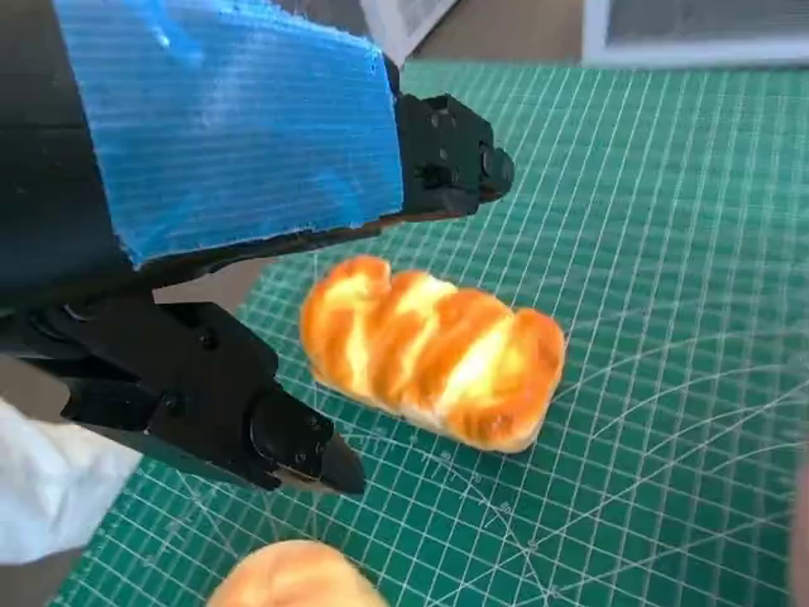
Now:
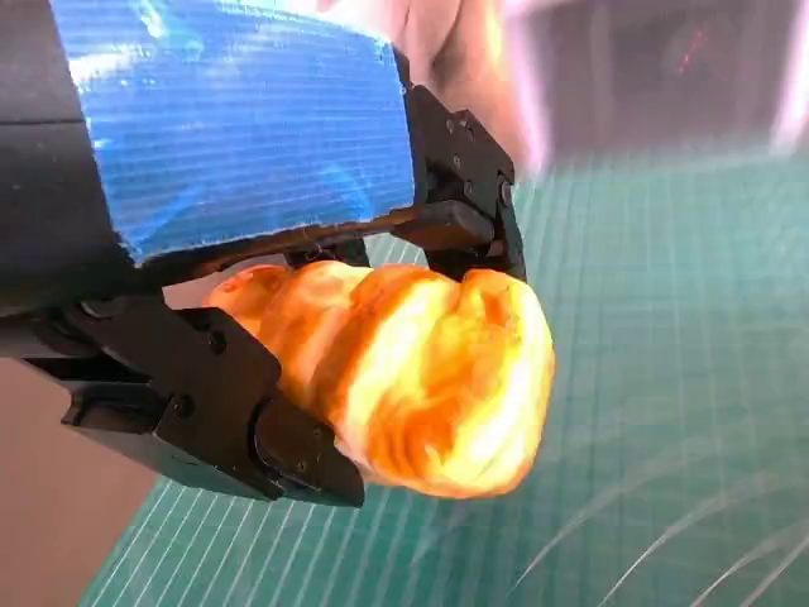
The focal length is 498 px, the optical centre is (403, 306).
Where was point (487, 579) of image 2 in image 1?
hidden
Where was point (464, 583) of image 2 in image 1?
hidden
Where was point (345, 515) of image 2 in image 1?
hidden
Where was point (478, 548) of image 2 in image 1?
hidden
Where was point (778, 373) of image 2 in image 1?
[799, 287]
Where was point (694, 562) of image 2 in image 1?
[686, 418]
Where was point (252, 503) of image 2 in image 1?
hidden
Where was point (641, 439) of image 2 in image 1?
[667, 324]
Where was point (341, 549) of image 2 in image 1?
hidden
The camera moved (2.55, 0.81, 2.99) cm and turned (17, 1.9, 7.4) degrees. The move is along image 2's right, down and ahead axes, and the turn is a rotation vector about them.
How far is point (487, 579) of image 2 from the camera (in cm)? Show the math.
In image 1: hidden, so can't triangulate
Depth by eye ≈ 15.8 cm
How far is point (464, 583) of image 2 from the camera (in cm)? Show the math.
In image 1: hidden, so can't triangulate
Depth by eye ≈ 16.0 cm
